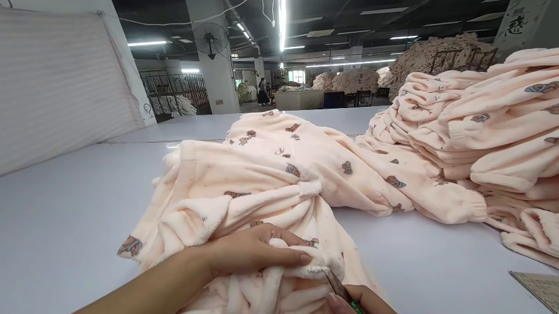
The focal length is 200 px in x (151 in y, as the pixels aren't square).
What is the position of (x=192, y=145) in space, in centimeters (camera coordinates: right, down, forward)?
(-12.5, -2.3, 27.6)

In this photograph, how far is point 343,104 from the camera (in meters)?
6.883

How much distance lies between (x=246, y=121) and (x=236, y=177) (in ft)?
0.932

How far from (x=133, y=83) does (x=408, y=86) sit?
209.1 cm

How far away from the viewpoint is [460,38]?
3.486m

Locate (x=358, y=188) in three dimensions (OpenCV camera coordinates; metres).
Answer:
(0.175, 0.092, 0.480)

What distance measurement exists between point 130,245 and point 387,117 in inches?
41.22

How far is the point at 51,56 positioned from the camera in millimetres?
986

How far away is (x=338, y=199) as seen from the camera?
46.7cm

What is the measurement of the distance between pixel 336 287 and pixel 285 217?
107 mm

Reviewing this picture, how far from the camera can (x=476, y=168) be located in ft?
1.565

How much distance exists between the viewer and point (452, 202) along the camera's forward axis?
0.503m

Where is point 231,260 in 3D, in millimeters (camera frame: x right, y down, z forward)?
(-48, 134, 204)

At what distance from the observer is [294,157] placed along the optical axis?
0.431 m

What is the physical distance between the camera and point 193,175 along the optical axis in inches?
11.14

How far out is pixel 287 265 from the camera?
0.211 meters

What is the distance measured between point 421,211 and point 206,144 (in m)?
0.544
